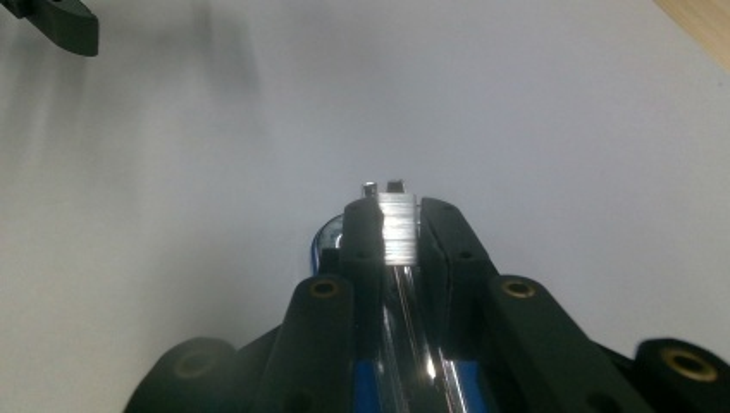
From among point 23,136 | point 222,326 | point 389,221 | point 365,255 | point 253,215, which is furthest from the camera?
point 23,136

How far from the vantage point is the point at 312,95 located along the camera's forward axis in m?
0.209

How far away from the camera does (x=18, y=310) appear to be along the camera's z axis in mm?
147

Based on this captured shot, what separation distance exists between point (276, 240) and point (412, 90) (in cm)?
11.4

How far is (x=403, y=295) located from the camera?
0.090 meters

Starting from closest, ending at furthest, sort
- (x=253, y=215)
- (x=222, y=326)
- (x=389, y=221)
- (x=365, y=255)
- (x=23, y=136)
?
(x=365, y=255) < (x=389, y=221) < (x=222, y=326) < (x=253, y=215) < (x=23, y=136)

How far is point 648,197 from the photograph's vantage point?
0.173 meters

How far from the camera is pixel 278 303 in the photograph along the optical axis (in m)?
0.148

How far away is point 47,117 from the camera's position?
201 mm

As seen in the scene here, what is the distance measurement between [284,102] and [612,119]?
17.7cm

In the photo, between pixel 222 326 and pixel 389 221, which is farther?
pixel 222 326

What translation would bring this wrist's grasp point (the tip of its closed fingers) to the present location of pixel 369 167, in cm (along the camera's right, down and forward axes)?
(-0.6, -2.5, 7.0)

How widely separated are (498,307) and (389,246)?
3.5cm

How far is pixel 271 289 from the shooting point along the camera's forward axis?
0.494ft

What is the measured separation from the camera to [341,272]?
76 millimetres

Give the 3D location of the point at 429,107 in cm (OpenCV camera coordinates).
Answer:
(3.6, -5.4, 20.4)

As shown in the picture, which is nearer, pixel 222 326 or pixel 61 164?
pixel 222 326

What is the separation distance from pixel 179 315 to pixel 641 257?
19.1cm

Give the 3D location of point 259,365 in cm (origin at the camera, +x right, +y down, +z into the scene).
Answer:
(-1.7, 2.6, 6.0)

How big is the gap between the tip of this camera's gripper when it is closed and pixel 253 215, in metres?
0.081

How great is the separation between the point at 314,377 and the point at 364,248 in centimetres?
3.3

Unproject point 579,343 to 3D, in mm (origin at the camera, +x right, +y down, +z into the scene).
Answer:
(31, 20, 54)

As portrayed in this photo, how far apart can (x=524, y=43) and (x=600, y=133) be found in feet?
0.256

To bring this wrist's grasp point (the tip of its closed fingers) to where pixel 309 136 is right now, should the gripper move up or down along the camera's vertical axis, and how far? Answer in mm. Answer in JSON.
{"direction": "up", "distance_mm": 42}

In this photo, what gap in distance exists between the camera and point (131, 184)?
0.585 ft

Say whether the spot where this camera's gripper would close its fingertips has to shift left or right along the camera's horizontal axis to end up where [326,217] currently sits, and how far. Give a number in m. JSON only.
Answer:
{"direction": "left", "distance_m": 0.026}

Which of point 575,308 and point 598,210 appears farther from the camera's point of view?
point 598,210
